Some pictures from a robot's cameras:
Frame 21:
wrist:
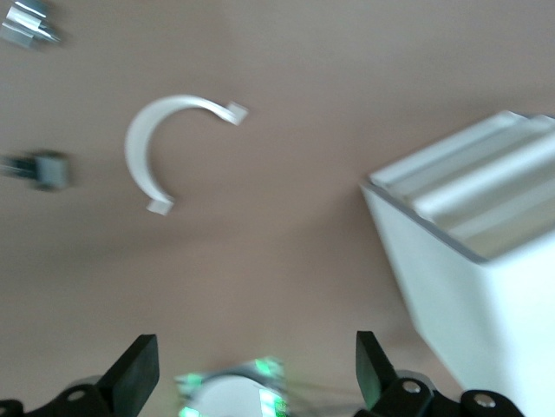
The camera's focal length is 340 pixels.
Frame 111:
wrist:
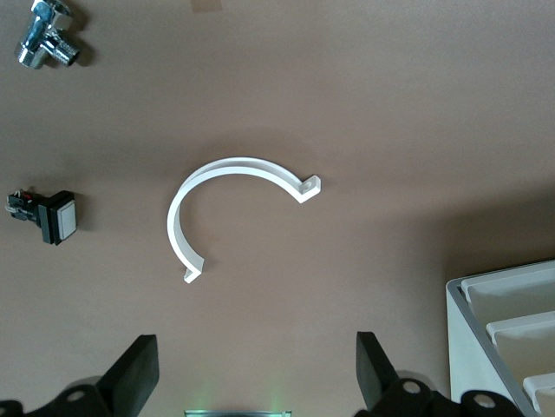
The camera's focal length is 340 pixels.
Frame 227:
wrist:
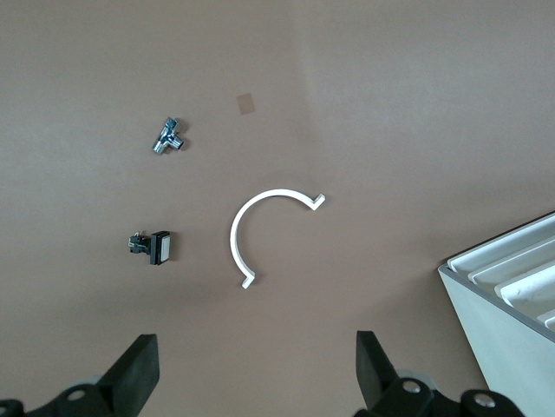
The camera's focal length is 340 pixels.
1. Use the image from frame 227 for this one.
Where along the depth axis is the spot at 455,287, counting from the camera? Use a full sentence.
The scene depth at the spot at 455,287 is 51.9 centimetres.
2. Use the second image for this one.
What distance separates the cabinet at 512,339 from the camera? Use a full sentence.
The cabinet at 512,339 has a depth from the camera of 35.4 centimetres.
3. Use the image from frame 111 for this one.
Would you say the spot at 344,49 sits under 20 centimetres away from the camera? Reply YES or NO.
NO
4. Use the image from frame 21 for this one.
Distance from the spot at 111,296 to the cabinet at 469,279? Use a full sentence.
Going straight from the cabinet at 469,279 to the spot at 111,296 covers 52.1 centimetres.
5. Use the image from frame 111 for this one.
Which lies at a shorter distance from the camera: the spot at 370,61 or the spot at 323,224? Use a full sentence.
Of the spot at 370,61 and the spot at 323,224, the one in front from the camera's view is the spot at 370,61.
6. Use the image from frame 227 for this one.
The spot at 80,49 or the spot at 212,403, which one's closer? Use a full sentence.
Of the spot at 212,403 and the spot at 80,49, the one in front from the camera's view is the spot at 80,49.
